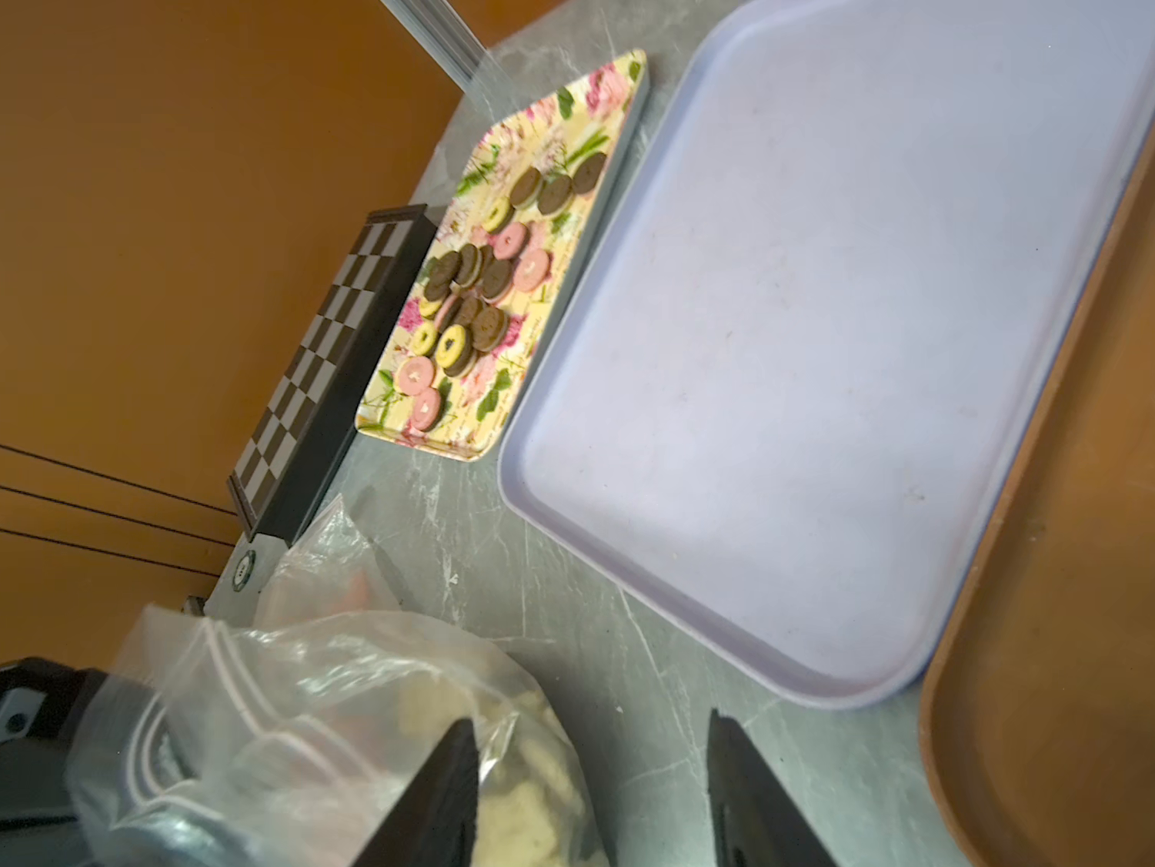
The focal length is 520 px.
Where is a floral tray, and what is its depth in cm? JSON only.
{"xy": [575, 126], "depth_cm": 40.7}
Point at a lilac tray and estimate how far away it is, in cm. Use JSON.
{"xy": [765, 434], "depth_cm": 20.7}
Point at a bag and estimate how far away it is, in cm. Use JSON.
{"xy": [232, 813], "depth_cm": 14.1}
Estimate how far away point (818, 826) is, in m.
0.15
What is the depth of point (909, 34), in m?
0.23
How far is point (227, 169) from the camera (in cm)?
56.2
